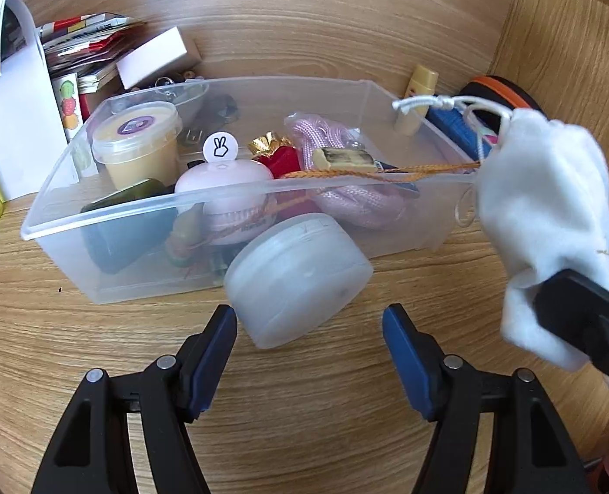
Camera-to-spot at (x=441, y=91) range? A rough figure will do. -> 32 centimeters
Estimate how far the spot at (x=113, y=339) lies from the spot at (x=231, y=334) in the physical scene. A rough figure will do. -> 8 centimeters
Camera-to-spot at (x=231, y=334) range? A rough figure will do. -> 10 centimeters
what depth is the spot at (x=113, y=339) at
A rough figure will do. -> 12 centimeters
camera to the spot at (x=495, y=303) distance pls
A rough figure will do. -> 17 centimeters
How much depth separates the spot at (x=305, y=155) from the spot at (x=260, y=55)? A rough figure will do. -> 7 centimeters
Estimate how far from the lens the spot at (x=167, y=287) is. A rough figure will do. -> 13 centimeters
